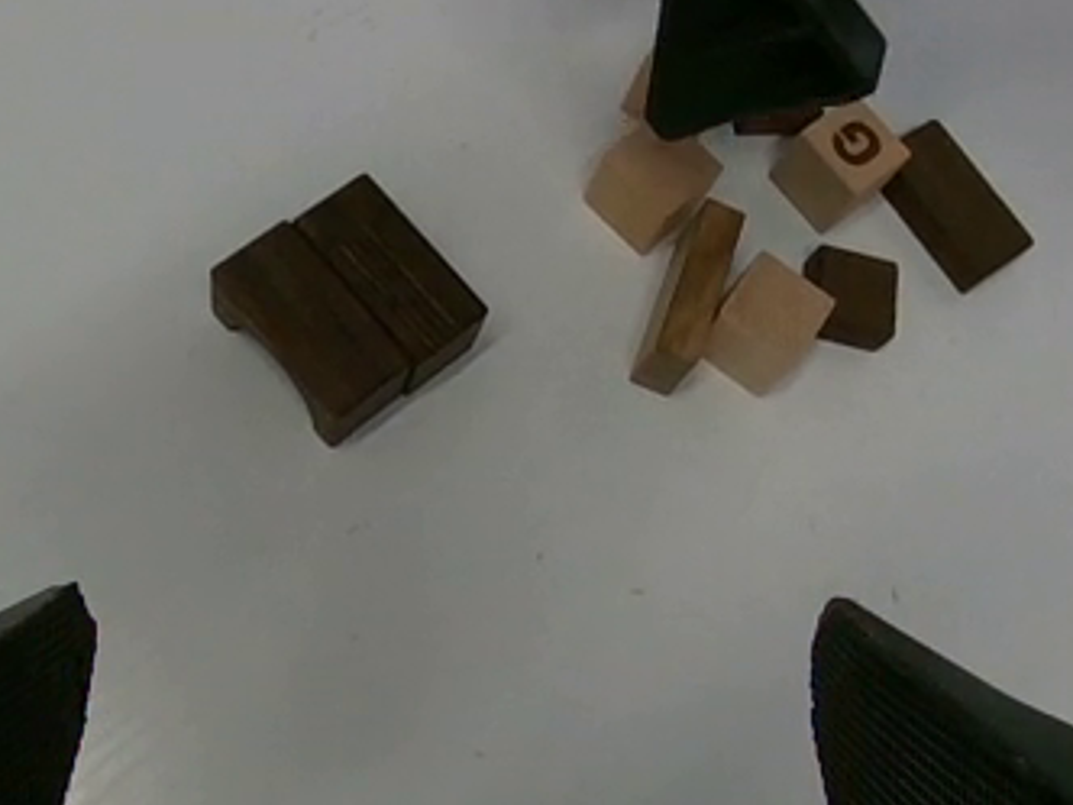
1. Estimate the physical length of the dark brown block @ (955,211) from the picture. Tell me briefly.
around 2.0 inches
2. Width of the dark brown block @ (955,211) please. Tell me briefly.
Probably around 1.3 inches.
